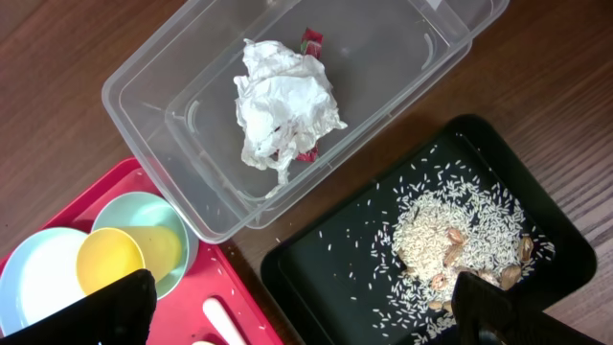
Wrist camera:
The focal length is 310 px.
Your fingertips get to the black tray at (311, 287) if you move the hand 0.8 cm to the right, 19.3 cm down and 19.3 cm forward.
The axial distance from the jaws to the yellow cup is 19.0 cm.
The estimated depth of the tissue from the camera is 31.3 cm.
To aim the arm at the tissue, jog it 2.0 cm to the left and 0.3 cm up.
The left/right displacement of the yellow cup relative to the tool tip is 18.9 cm to the left.
